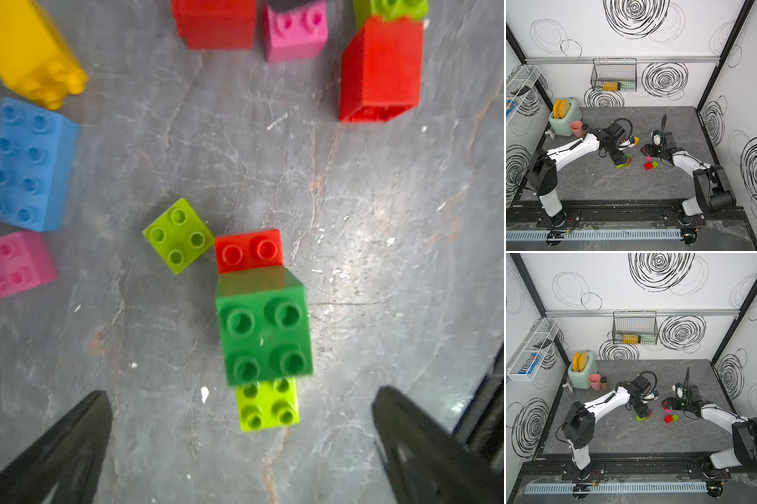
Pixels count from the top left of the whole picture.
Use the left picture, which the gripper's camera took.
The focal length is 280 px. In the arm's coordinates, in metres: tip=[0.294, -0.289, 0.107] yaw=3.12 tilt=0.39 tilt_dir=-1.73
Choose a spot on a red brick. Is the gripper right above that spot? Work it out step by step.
Red brick: at (216, 21)
Spot straight below the gripper: (231, 317)
Error right in the picture ≈ -0.009 m
Error up in the picture ≈ 0.158 m
Picture right, in the arm's axes = (cos(yaw), sin(yaw)) = (cos(3.12), sin(3.12)) = (-1.000, 0.022)
Picture up, in the arm's axes = (-sin(yaw), cos(yaw)) = (-0.022, -1.000)
Move = error right × picture right + error up × picture up = -0.009 × (-1.000, 0.022) + 0.158 × (-0.022, -1.000) = (0.006, -0.158) m
Goal = tip + move = (0.294, -0.289) + (0.006, -0.158) = (0.300, -0.447) m
Length of the move = √(0.006² + (-0.158)²) = 0.158 m
Lined up (within 0.02 m)? 0.158 ≥ 0.02, so no
